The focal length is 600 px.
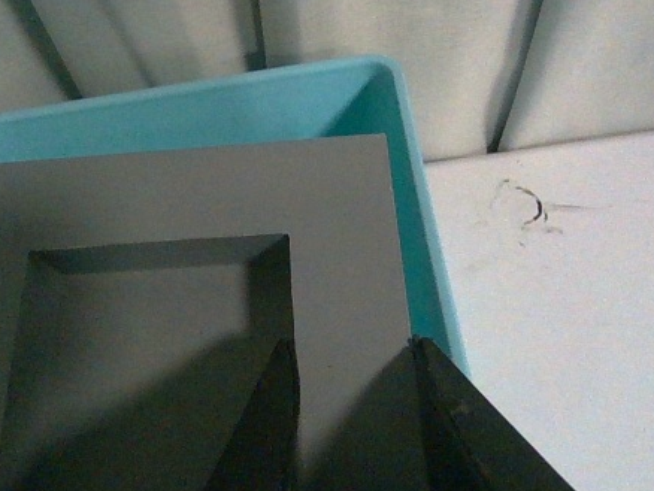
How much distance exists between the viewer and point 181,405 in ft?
0.334

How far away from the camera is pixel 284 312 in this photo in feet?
0.353

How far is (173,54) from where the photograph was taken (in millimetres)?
233

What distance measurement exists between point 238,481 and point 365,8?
0.196 meters

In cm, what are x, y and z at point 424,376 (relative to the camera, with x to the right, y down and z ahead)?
(1.5, 2.0, 9.2)

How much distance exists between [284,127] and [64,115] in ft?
0.288

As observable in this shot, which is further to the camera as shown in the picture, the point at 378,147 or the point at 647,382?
the point at 647,382

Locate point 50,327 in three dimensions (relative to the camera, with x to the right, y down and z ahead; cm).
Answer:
(-5.0, 1.5, 10.4)

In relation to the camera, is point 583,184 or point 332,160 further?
point 583,184

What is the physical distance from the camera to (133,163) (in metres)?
0.106

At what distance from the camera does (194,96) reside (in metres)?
0.225

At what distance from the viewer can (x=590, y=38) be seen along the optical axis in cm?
25.2

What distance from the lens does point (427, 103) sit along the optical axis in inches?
11.14

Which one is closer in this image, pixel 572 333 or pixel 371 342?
pixel 371 342

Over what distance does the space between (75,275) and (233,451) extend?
2.13 inches

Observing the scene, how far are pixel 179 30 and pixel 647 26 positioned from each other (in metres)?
0.189

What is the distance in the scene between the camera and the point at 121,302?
0.108 meters

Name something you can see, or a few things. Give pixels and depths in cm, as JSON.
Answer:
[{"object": "bin", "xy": [103, 108], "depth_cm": 22.6}, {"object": "square-recess cube", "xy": [150, 229], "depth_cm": 10.1}]
